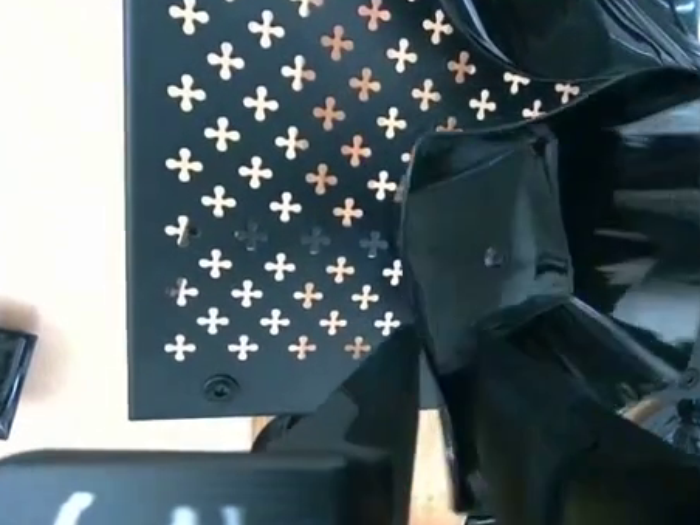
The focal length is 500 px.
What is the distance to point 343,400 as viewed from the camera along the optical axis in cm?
7.2

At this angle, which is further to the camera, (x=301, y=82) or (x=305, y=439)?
(x=301, y=82)

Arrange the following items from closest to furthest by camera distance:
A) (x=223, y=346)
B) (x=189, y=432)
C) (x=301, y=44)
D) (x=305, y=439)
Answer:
(x=305, y=439) < (x=301, y=44) < (x=223, y=346) < (x=189, y=432)

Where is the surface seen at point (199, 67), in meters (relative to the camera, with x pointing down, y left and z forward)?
(-0.044, 0.034, 0.118)

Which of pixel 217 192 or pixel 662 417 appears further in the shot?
pixel 662 417

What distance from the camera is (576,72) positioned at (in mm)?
111

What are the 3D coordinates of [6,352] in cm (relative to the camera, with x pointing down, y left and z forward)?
(4.5, 17.0, 26.8)

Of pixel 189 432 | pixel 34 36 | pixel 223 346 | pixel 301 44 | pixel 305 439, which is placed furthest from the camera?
pixel 189 432

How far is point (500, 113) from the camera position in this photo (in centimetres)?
13.3

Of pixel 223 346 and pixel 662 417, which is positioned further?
pixel 662 417

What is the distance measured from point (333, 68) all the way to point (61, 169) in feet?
0.592

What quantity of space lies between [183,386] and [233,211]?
0.052 meters

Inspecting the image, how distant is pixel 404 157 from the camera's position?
0.134 meters

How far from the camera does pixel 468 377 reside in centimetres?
9.9

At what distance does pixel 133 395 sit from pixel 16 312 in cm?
16.4

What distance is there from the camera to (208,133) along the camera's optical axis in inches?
4.84

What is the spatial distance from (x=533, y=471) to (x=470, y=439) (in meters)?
0.029

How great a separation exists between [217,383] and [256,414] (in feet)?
0.053

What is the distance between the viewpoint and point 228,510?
0.037m

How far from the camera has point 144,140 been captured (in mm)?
121

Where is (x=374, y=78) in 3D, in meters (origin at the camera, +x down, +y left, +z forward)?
(-0.046, -0.006, 0.126)

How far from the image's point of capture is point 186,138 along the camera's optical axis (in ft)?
0.402

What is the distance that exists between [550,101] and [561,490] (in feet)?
0.341
